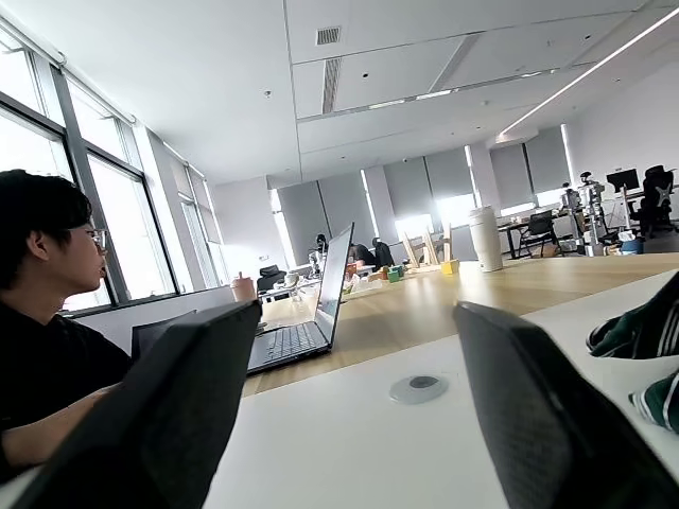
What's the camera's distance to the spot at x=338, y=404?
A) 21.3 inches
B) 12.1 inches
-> B) 12.1 inches
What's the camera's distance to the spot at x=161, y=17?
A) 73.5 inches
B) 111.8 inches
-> A) 73.5 inches
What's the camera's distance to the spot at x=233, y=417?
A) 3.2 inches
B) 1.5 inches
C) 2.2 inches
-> A) 3.2 inches
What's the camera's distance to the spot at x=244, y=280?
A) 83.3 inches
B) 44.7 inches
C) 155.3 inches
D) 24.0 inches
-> B) 44.7 inches
